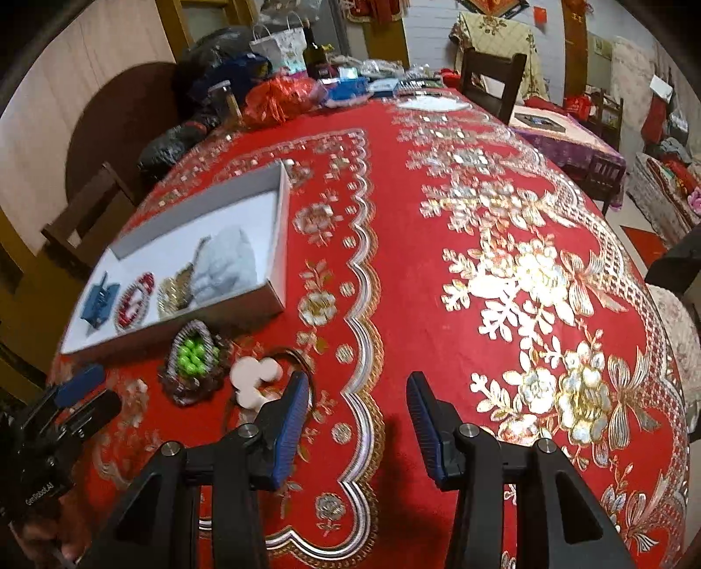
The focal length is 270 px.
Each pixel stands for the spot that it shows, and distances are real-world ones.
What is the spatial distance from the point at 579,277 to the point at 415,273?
148 mm

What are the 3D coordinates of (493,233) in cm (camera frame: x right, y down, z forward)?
(12.5, -6.9, 21.0)

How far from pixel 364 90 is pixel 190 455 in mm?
784

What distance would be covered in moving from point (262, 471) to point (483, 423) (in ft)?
0.397

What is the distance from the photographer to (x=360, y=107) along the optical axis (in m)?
0.525

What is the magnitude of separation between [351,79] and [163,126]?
1093mm

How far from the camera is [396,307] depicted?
0.607ft

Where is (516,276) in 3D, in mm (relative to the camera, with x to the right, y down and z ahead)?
(127, -27, 181)

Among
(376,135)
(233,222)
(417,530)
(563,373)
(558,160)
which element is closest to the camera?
(417,530)

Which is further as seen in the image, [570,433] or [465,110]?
[465,110]

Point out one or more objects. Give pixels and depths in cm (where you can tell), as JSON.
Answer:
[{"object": "white shallow box", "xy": [280, 192]}, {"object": "white mouse-shaped charm", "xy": [256, 377], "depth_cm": 16.5}, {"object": "green bead bracelet", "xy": [191, 350]}]

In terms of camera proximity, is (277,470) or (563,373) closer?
(277,470)

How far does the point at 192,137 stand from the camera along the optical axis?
2.475 ft

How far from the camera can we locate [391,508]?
0.114 metres

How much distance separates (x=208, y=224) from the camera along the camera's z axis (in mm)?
304

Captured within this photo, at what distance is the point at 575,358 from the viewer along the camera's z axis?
0.444 ft

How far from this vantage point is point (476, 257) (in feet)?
0.650

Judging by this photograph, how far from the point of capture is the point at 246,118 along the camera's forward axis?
1.882 feet
